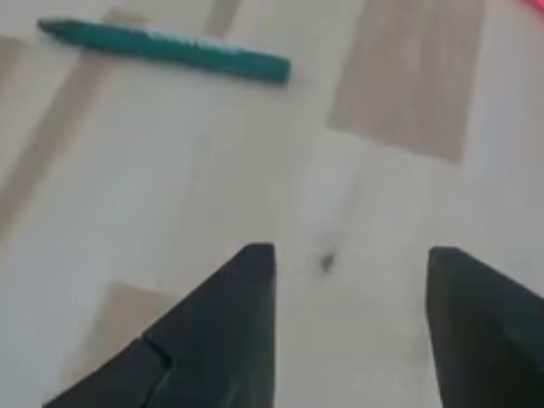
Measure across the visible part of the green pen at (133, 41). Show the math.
Real span ~ 8.9 cm
Opposite edges: (38, 24), (289, 71)
Span in the image = sqrt((289 - 38)**2 + (71 - 24)**2) = 255 px
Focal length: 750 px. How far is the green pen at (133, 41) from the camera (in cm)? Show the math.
Depth = focal length * real span / span in the image = 750 * 8.9 / 255 = 26.2 cm
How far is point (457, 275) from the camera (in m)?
0.094
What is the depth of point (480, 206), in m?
0.239
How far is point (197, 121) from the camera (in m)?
0.247
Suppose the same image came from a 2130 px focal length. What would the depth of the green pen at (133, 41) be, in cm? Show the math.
Depth = focal length * real span / span in the image = 2130 * 8.9 / 255 = 74.3 cm
